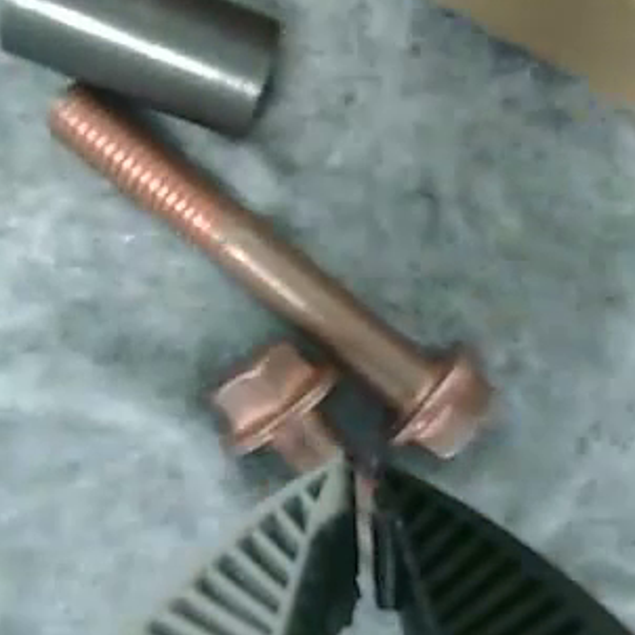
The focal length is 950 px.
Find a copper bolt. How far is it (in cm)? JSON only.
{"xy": [276, 400], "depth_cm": 13.7}
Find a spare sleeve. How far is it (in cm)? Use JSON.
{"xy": [137, 28], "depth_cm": 12.6}
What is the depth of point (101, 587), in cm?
14.2
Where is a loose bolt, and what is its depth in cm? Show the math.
Pixel: (255, 263)
Edges: (50, 129), (478, 430)
Apparent size = sqrt((478 - 50)^2 + (430 - 129)^2) = 523 px
True size: about 7.5 cm
Depth = focal length * true size / apparent size = 950 * 7.5 / 523 = 13.6 cm
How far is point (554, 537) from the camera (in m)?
0.150
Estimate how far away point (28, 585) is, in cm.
14.1
